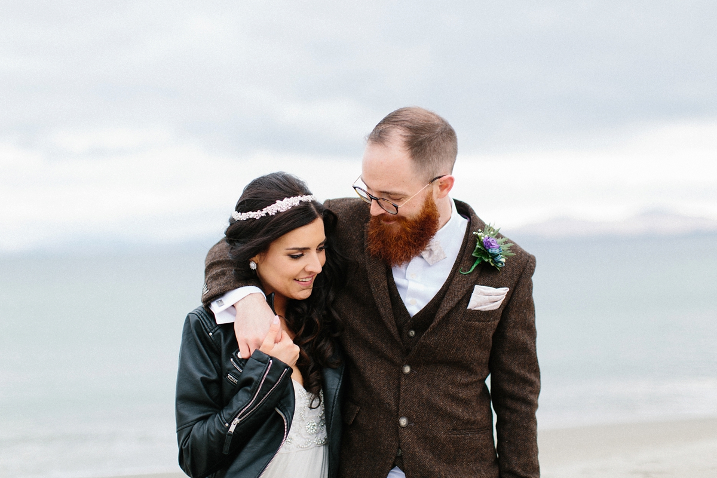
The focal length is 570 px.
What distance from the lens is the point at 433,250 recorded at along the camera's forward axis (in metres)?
2.60

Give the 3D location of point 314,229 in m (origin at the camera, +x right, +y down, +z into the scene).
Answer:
(-0.19, -0.04, 2.53)

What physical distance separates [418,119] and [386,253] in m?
0.63

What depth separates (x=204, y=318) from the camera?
7.81 ft

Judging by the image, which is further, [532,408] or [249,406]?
[532,408]

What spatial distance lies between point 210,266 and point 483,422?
144cm

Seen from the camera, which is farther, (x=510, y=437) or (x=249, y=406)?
(x=510, y=437)

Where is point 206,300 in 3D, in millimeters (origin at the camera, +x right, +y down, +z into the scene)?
(-644, 262, 2428)

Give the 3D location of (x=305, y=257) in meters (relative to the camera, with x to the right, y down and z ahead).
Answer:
(-0.24, 0.08, 2.52)

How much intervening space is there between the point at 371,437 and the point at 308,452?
0.95 feet

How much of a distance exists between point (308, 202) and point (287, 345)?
66cm

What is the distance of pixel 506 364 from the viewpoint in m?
2.57

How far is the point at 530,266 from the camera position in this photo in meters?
2.60

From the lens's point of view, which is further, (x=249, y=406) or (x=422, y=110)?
(x=422, y=110)

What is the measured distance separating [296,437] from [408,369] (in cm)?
57

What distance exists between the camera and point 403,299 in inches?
102

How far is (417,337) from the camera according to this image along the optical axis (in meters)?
2.47

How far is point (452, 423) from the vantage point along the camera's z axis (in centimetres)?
246

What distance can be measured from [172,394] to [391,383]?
9.10m

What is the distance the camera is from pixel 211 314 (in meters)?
2.42

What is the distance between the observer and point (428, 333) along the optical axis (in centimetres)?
244
